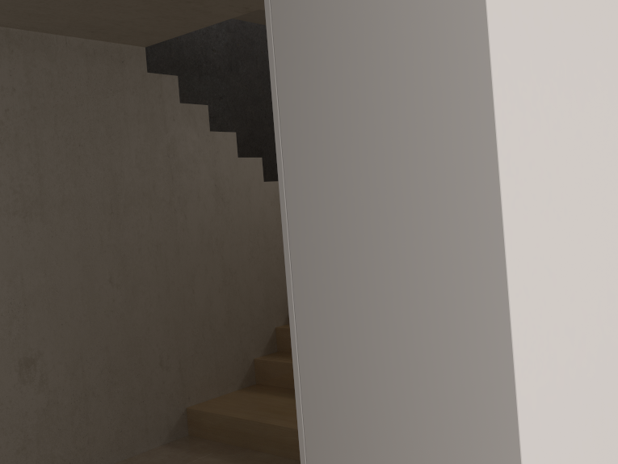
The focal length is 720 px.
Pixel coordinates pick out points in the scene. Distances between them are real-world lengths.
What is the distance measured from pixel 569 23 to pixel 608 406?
3.24ft

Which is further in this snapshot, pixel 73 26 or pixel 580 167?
pixel 73 26

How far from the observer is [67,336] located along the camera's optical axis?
399 centimetres

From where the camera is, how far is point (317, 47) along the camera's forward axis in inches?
67.9

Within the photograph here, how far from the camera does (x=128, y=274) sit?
4.33m

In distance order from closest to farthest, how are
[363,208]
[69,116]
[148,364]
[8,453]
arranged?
[363,208], [8,453], [69,116], [148,364]

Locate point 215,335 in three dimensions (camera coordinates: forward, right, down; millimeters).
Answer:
(4854, -635, 702)

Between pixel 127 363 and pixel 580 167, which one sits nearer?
pixel 580 167

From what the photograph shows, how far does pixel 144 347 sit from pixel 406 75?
10.7 feet

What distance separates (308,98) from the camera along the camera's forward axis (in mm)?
1756

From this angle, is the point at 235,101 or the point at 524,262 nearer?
the point at 524,262

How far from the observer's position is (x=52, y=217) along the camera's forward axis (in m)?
3.94

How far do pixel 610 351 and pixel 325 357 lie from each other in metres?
0.77

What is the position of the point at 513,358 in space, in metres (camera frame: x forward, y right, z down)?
(1.47, 0.41, 0.26)

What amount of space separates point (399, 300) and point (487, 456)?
37cm

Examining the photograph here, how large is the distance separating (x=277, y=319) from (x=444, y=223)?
12.8 ft

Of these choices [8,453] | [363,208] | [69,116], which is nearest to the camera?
[363,208]

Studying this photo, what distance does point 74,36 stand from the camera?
13.4 feet

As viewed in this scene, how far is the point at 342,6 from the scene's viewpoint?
1.67 meters

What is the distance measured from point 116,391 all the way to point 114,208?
3.57ft

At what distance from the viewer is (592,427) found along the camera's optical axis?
1799 millimetres

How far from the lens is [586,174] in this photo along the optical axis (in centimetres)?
185

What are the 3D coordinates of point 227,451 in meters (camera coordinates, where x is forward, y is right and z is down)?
(4.28, -0.49, 1.30)
